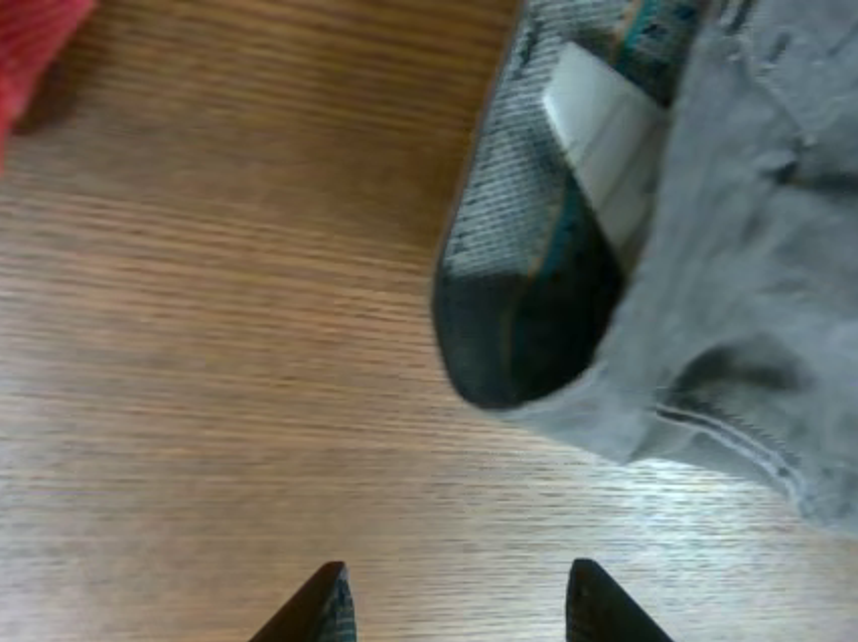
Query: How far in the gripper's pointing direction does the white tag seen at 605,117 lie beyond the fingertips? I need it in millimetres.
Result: About 63 mm.
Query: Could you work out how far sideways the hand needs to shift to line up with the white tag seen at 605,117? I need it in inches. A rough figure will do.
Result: 1 in to the right.
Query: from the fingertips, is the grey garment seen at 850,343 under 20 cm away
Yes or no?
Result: Yes.
